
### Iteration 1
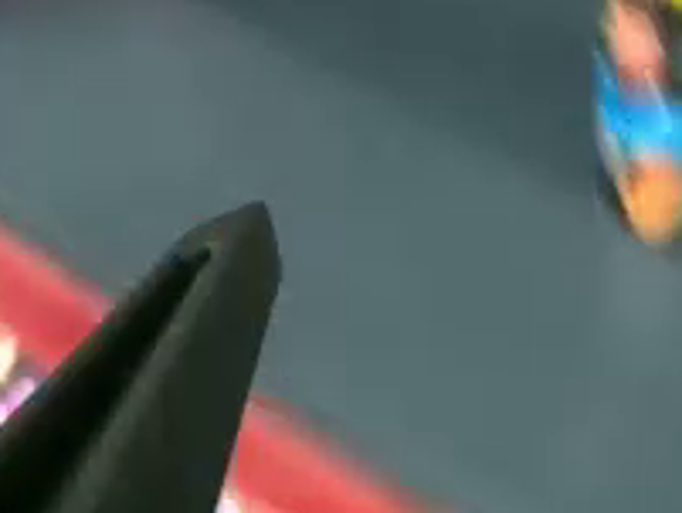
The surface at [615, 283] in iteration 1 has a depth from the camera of 39.7cm.

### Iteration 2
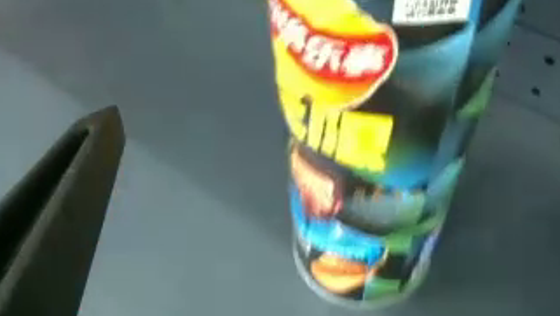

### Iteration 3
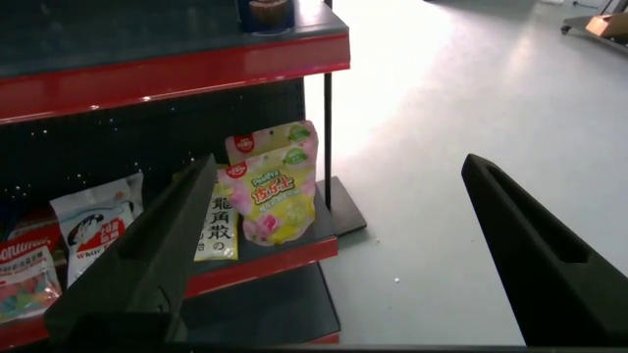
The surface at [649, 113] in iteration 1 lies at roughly 35.3cm from the camera.
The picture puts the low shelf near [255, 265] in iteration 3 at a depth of 64.7cm.

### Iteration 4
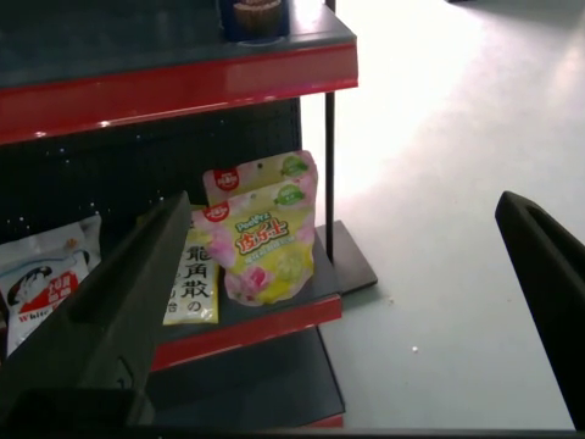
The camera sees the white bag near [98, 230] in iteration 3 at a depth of 63.2cm.
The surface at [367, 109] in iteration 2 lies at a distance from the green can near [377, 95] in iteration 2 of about 0.6cm.
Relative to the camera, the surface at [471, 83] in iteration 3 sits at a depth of 217.2cm.
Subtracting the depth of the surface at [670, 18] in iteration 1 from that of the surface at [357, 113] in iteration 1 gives 16.0cm.
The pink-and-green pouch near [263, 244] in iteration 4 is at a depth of 60.0cm.
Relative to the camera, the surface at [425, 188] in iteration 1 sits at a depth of 44.6cm.
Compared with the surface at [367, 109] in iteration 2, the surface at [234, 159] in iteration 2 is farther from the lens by 17.3cm.
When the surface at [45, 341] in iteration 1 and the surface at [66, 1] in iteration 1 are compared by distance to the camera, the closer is the surface at [45, 341] in iteration 1.
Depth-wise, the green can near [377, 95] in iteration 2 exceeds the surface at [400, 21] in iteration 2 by 2.1cm.
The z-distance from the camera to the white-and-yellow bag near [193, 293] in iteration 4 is 66.2cm.
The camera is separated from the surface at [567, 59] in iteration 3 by 243.5cm.
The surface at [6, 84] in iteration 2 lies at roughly 36.2cm from the camera.
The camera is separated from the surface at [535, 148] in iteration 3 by 183.0cm.
